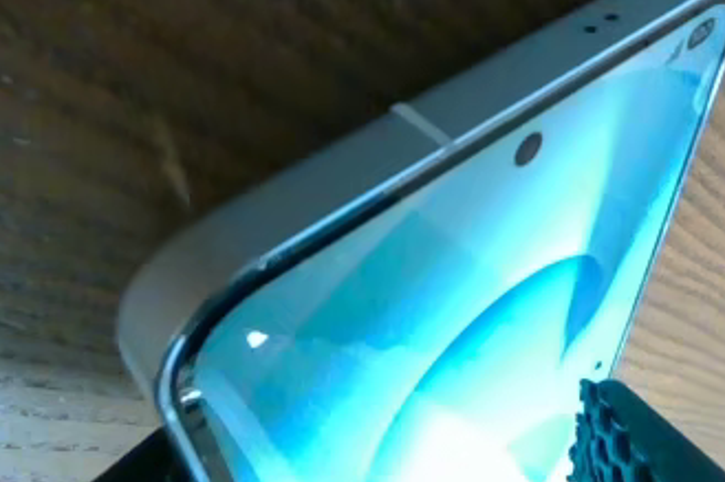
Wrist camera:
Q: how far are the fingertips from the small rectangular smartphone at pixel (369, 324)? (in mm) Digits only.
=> 27
